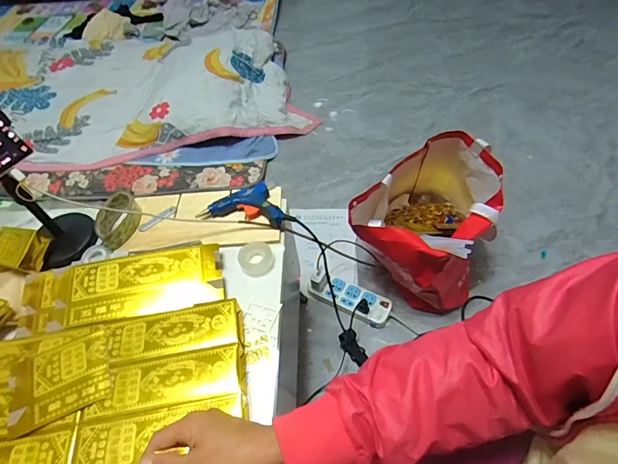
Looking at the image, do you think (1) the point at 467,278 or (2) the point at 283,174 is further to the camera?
(2) the point at 283,174

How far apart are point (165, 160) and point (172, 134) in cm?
8.5

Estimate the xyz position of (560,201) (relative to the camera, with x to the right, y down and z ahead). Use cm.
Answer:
(71.8, -8.6, 112.5)

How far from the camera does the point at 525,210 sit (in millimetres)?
1110

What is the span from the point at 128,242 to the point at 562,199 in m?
1.139

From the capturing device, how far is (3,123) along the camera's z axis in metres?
0.498

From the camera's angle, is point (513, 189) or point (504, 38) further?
point (504, 38)

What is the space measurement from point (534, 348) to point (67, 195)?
49.96 inches

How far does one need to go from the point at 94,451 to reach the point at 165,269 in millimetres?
243

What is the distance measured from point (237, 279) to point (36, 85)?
4.688ft

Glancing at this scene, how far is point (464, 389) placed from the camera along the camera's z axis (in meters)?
0.331

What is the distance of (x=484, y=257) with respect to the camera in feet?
3.373

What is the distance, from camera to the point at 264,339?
0.551m

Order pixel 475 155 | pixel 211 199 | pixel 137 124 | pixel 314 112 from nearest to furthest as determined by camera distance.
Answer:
pixel 211 199
pixel 475 155
pixel 137 124
pixel 314 112

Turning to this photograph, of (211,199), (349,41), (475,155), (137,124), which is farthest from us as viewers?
(349,41)

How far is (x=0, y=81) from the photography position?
1.525 metres

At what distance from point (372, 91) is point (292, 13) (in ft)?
2.068

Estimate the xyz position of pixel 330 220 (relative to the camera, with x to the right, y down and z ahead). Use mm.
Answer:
(63, -34, 1127)

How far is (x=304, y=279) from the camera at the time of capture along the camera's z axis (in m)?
1.053

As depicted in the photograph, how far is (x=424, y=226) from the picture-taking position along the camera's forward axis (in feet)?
3.147

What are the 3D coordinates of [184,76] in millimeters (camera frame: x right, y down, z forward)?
(-388, -485, 1226)

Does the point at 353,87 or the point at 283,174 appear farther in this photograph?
the point at 353,87

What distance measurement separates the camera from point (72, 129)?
135.3cm
